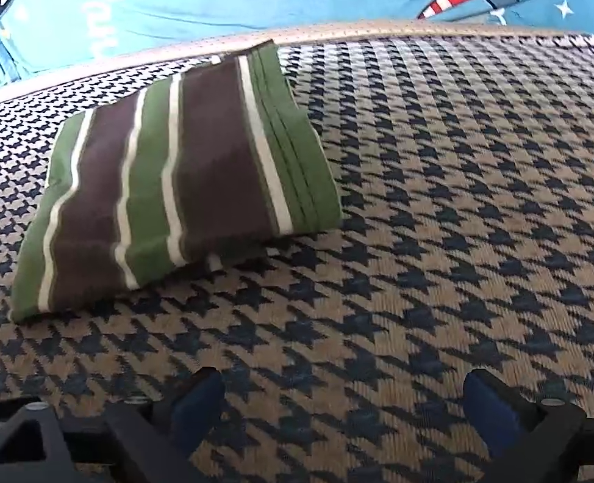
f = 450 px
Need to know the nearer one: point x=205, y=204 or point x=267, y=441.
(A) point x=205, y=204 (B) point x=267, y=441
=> (B) point x=267, y=441
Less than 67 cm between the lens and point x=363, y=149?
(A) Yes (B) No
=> (A) Yes
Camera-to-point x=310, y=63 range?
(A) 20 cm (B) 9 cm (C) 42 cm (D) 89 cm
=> (C) 42 cm
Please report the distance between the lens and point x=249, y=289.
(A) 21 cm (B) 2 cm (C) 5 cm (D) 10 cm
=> (A) 21 cm
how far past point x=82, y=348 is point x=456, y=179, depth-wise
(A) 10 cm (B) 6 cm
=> (B) 6 cm
